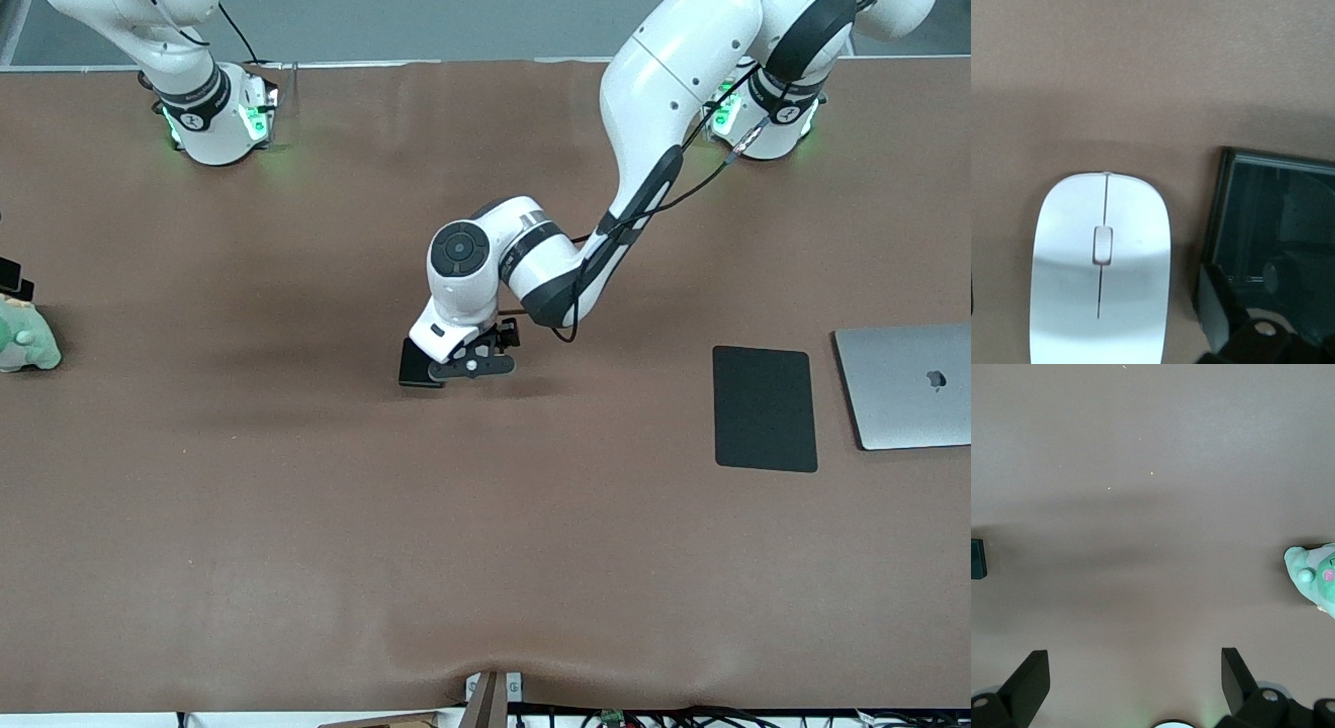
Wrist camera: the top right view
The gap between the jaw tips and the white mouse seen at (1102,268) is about 2 cm.
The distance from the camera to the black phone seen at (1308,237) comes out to 16 cm.
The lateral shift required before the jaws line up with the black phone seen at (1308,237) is 9 cm to the right.
